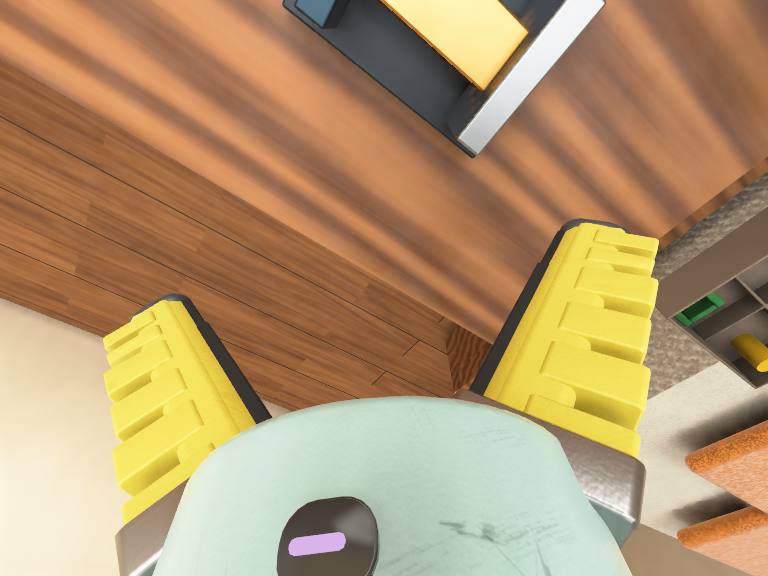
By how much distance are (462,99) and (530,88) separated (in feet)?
0.203

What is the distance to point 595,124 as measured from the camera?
304 mm

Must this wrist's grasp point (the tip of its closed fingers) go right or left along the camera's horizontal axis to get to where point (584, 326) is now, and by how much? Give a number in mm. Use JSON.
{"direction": "right", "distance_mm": 42}

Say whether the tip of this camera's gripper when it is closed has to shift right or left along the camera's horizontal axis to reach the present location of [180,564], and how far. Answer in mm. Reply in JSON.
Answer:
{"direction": "left", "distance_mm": 19}

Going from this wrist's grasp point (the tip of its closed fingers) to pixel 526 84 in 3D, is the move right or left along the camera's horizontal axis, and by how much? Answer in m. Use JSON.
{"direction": "right", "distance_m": 0.089}

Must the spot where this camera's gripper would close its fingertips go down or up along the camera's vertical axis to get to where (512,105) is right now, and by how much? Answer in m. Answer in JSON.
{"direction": "up", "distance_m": 0.116}

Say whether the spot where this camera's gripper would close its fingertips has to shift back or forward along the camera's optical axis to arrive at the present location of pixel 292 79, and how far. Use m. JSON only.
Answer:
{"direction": "forward", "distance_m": 0.167}

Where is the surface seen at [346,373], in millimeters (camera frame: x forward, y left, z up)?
(1615, 170, -388)

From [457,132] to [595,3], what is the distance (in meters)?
0.094

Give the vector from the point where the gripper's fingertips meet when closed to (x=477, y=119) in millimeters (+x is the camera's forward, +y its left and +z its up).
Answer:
(108, -62, 110)

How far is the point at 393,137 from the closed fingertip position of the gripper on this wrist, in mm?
235

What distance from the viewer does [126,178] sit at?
1.088m

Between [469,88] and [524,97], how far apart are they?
60mm

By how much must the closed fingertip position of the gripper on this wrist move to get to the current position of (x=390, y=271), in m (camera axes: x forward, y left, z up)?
(0.276, -0.010, 0.021)

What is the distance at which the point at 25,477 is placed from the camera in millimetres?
1089

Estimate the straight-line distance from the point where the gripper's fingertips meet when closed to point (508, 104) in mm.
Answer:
175

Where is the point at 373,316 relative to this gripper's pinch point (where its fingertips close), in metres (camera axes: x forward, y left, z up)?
(1.293, 0.039, -0.110)

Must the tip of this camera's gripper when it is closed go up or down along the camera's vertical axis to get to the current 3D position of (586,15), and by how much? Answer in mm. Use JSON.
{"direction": "up", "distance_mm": 152}

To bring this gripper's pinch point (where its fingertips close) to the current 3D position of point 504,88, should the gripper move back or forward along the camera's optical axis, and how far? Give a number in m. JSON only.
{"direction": "forward", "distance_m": 0.098}

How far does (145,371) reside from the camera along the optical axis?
0.083m
